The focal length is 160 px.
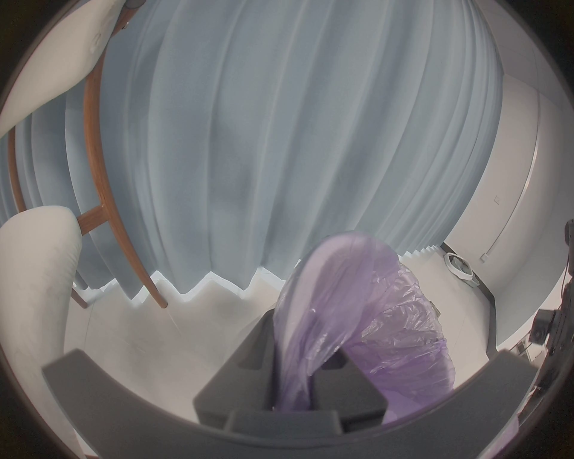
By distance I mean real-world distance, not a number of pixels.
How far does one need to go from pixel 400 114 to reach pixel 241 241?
0.57 meters

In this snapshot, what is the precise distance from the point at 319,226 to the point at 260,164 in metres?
0.37

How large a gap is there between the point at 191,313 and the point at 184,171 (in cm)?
43.6

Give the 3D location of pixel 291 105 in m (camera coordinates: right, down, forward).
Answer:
(0.009, -0.260, 0.268)

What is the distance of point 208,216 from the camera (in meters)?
0.41

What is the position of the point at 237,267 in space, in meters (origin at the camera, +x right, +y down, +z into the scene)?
(-0.155, 0.118, 0.472)

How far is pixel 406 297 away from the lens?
136 millimetres

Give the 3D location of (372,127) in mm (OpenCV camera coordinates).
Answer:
(247, -295, 358)

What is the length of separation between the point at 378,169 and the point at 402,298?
1.333 feet

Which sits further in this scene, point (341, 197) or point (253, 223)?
point (341, 197)

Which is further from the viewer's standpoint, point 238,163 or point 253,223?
point 253,223

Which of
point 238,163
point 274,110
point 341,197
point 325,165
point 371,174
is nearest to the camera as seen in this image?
point 274,110

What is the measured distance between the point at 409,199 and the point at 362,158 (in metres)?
0.41

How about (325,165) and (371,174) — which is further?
(371,174)

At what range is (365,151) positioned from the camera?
40.1cm

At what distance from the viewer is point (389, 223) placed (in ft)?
2.23

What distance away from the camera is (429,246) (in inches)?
50.51

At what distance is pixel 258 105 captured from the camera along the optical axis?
22.0cm

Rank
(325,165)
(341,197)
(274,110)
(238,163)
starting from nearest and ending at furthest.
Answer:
(274,110), (238,163), (325,165), (341,197)

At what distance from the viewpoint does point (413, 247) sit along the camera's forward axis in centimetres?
104.1

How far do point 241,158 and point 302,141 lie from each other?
15.0cm

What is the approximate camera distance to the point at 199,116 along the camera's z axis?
236 mm

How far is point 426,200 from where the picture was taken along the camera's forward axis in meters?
0.68
